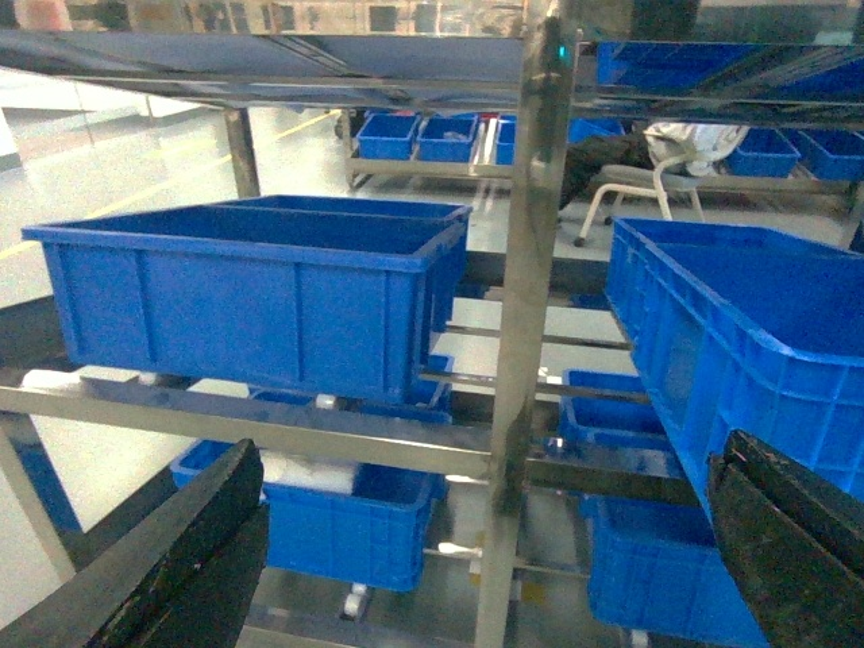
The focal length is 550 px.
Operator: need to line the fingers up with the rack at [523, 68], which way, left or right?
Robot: Right
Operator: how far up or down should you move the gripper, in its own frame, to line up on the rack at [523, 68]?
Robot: Up by 3.9 centimetres
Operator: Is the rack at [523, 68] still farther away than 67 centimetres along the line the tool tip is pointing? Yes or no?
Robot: No
